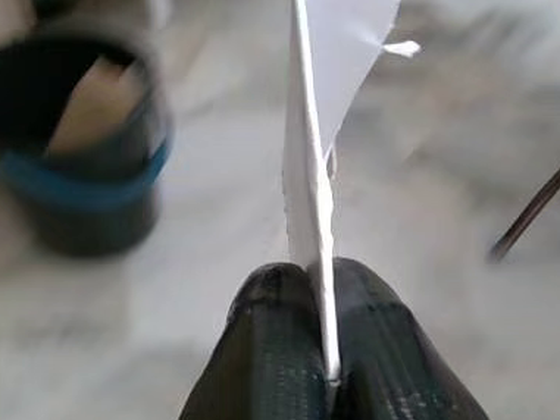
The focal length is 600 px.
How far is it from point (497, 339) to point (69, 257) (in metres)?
0.689

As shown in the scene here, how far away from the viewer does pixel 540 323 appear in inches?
36.28

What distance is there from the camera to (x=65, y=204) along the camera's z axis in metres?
0.830

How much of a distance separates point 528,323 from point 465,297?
102 millimetres

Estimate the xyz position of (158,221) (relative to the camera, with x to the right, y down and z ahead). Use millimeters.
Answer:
(-214, 21, 1024)

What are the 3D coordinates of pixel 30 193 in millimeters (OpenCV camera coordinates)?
(-346, -23, 806)

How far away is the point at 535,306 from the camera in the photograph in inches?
37.13

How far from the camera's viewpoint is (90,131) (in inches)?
35.64

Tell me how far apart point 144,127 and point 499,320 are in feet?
2.027

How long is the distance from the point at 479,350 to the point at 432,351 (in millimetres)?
888

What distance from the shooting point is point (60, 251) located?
0.942 meters

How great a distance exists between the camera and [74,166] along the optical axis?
80.2cm

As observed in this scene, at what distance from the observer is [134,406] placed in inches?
32.01

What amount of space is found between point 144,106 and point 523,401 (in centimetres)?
69.8

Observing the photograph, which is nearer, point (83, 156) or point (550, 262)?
point (83, 156)

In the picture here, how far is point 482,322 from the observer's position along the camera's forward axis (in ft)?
3.007

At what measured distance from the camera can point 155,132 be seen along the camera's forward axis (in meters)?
0.903

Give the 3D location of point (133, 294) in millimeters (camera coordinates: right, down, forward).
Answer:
(-235, 135, 924)

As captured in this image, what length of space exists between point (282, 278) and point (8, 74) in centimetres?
97.8

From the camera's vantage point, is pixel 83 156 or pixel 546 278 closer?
pixel 83 156
